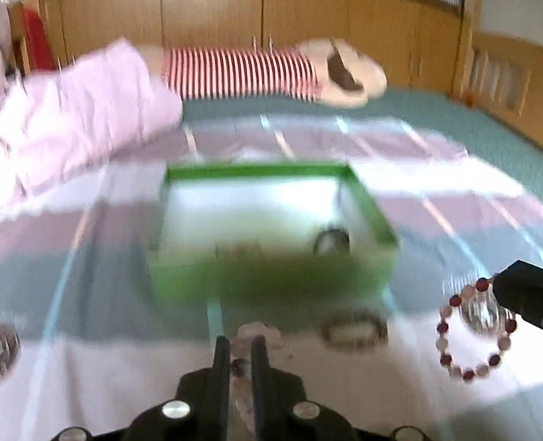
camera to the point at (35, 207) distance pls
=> 49.4 centimetres
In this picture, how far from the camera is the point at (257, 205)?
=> 51.8 centimetres
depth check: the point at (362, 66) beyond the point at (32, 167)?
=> Yes
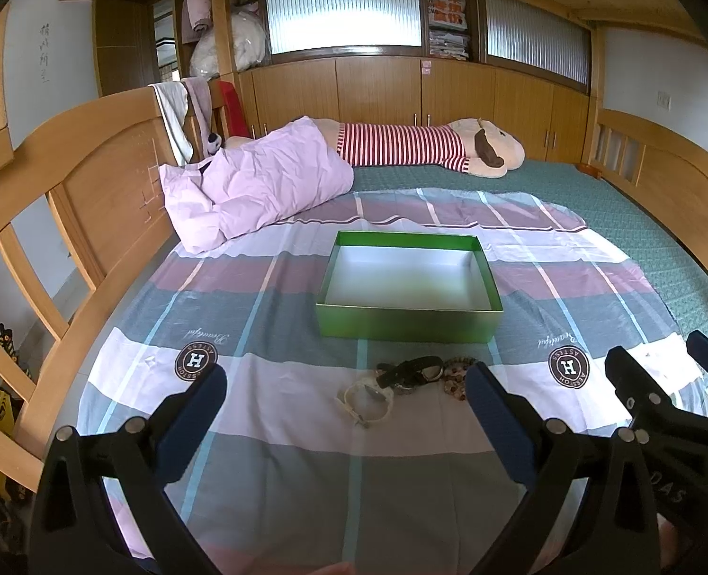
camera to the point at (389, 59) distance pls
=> 99.6 centimetres
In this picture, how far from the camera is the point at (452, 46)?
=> 109.2 centimetres
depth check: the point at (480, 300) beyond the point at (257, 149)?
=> No
